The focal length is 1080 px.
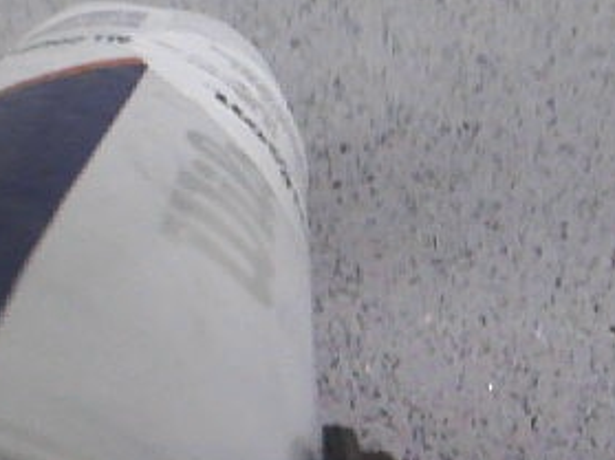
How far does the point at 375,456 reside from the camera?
0.117 metres

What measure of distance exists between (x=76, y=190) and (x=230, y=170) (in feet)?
0.106

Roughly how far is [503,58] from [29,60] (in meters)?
0.177

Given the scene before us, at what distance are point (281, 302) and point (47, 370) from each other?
4.7cm

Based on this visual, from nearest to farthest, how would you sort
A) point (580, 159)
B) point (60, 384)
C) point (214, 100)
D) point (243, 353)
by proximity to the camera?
point (60, 384) < point (243, 353) < point (214, 100) < point (580, 159)

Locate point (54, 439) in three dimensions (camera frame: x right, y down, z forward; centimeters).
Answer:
(-1.9, 1.6, 8.2)

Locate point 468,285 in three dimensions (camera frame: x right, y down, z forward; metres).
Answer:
(0.043, 0.015, 0.291)

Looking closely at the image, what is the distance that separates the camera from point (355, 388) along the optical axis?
0.280 meters

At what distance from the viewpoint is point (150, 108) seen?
0.146m

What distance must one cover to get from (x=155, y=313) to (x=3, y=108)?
0.047m

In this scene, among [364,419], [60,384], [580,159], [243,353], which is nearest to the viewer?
[60,384]

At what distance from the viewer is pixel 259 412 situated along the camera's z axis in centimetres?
10.7

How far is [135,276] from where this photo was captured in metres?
0.106

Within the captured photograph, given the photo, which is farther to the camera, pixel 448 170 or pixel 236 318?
pixel 448 170

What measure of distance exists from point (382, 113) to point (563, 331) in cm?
7.7

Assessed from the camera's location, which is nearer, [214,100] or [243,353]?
[243,353]

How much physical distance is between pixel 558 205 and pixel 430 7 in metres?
0.067

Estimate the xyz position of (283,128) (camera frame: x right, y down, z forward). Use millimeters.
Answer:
(-4, -18, 196)

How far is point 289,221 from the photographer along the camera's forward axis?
0.155 meters

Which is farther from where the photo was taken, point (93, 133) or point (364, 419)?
point (364, 419)

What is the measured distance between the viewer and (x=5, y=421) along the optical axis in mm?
81

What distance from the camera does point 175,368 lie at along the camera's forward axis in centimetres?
9.9

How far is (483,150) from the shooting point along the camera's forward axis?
30.2cm
